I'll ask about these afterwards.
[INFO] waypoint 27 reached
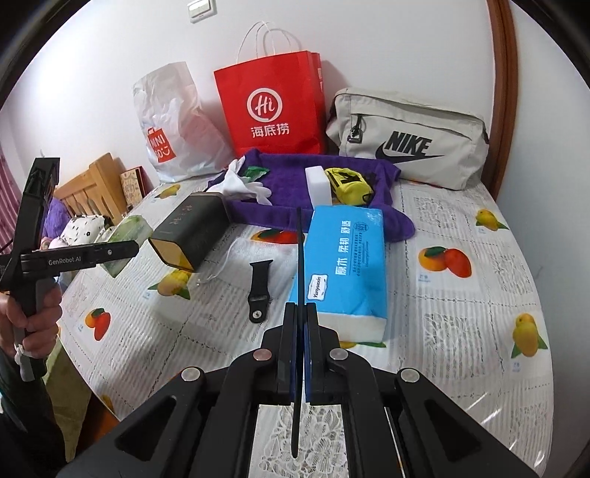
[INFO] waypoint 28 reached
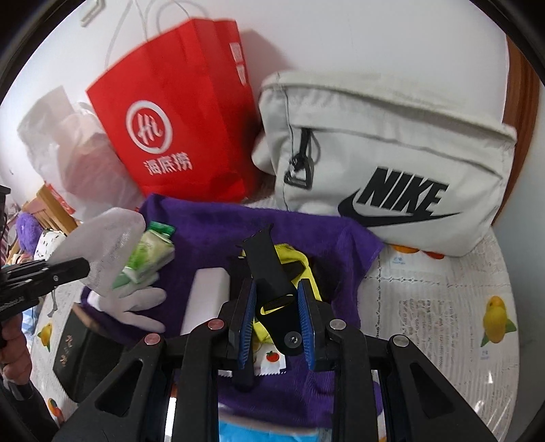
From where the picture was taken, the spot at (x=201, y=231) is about 28.9 cm away.
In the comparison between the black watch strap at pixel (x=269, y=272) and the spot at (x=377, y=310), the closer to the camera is the black watch strap at pixel (x=269, y=272).
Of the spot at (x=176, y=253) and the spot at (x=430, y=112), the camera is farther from the spot at (x=176, y=253).
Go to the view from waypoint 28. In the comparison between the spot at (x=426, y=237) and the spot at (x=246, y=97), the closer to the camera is the spot at (x=426, y=237).
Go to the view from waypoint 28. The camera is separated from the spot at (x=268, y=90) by 19.1 cm.
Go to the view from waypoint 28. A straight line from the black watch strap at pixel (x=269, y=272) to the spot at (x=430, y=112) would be 21.1 cm long.
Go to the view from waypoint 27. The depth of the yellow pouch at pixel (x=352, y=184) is 35.5 cm.
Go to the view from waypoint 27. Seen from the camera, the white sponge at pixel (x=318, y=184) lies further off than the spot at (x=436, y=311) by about 12.0 cm.
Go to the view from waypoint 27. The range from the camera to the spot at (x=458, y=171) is 36.8 cm.
